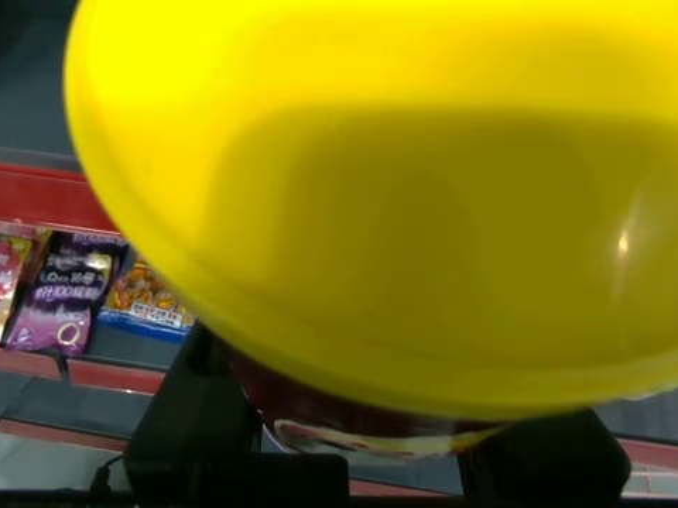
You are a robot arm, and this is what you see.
How far is the surface at column 24, row 98 located from the surface at column 78, row 400?
A. 66.2 inches
B. 33.6 inches
C. 130.7 inches
D. 257.7 inches
=> B
Say the depth of the surface at column 649, row 428.
A. 16.2 inches
B. 6.6 inches
C. 25.5 inches
D. 10.4 inches
=> C
Compute the depth of the surface at column 13, row 431 in camera coordinates.
A. 36.7 inches
B. 62.7 inches
=> A
Where along the depth axis is the surface at column 62, row 467, counting from the camera?
A. 36.2 inches
B. 56.3 inches
C. 136.1 inches
D. 87.5 inches
=> A
